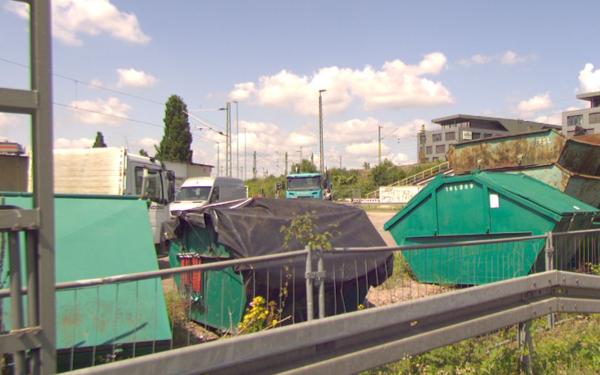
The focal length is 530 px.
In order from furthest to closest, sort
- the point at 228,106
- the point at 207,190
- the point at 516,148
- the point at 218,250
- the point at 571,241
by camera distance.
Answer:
the point at 228,106 > the point at 207,190 > the point at 516,148 > the point at 571,241 > the point at 218,250

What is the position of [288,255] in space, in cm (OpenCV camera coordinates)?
(-10, 68, 550)

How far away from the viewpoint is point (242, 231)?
5.49 meters

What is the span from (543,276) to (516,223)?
104 centimetres

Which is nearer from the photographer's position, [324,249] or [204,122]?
[324,249]

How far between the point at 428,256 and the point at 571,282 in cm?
265

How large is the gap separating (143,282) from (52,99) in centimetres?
882

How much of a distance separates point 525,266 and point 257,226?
4823 mm

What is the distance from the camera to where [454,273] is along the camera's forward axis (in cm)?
919

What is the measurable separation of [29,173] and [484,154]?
9591 millimetres

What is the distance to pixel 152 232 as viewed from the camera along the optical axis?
165 inches

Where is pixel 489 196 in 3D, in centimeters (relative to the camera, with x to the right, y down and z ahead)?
(316, 14, 868)

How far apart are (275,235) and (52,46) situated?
3.96 m

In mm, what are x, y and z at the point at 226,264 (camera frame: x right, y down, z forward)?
(-811, 830, 6024)

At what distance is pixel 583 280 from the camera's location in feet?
32.0

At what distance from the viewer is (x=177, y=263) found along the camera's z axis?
7513 millimetres

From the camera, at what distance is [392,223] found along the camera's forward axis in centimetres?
1023

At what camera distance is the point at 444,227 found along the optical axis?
369 inches

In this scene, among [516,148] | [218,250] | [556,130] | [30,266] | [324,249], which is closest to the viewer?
[30,266]

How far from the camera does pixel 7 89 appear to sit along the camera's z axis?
6.07 feet

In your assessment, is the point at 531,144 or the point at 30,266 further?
the point at 531,144

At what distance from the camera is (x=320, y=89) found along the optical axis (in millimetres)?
44142

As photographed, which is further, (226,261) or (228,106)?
(228,106)
